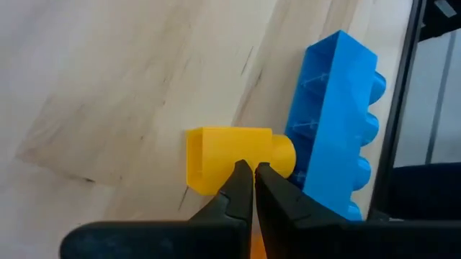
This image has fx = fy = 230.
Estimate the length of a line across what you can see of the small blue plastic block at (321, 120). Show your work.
Real size ≈ 6.2 cm
Endpoints: (289, 115), (378, 131)
Size in the image = √((378 - 289)² + (131 - 115)²) = 90 px
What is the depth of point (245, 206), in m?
0.065
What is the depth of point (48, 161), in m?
0.104
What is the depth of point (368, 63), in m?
0.155
